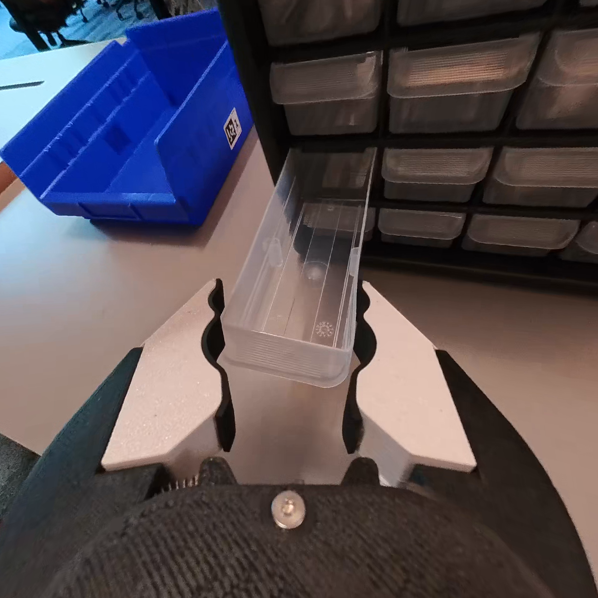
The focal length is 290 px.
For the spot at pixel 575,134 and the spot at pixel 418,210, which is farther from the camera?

spot at pixel 418,210

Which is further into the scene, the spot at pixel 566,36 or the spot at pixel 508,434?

spot at pixel 566,36

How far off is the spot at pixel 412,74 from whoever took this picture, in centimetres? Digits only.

13.5

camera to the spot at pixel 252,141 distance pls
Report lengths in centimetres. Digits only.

40.0

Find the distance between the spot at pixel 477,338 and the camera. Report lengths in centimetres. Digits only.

21.5

